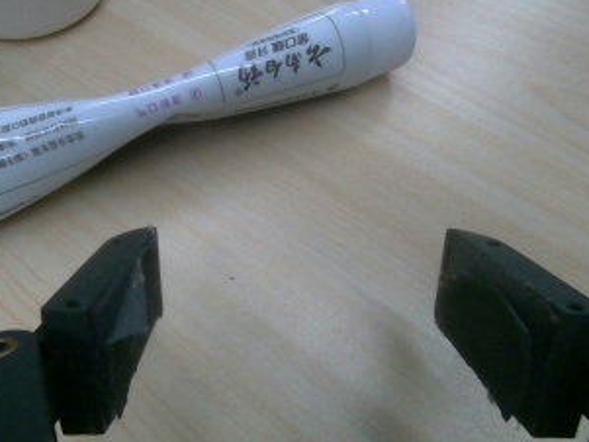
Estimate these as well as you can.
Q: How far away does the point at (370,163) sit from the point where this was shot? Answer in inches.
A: Estimated at 6.0 inches.
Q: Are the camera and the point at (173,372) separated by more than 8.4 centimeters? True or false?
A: True
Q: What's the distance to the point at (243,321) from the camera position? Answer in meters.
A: Estimated at 0.123 meters.
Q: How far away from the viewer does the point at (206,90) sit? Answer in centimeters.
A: Its depth is about 13.1 centimeters.
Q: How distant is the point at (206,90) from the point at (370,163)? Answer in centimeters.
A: It's about 6.2 centimeters.
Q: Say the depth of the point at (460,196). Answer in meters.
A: Approximately 0.148 meters.
